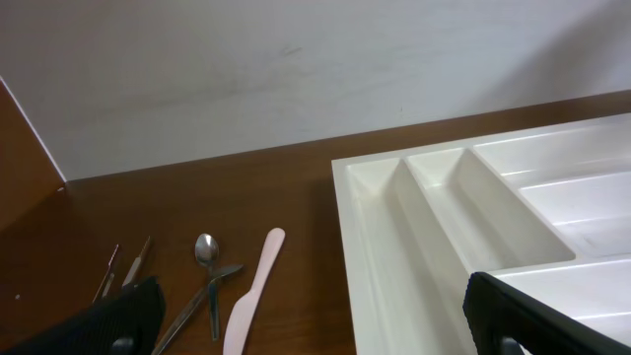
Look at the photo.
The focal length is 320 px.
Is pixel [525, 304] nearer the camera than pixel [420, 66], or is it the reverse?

Pixel [525, 304].

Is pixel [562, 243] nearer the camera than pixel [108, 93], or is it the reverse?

Pixel [562, 243].

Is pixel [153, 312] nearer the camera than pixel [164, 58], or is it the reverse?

Pixel [153, 312].

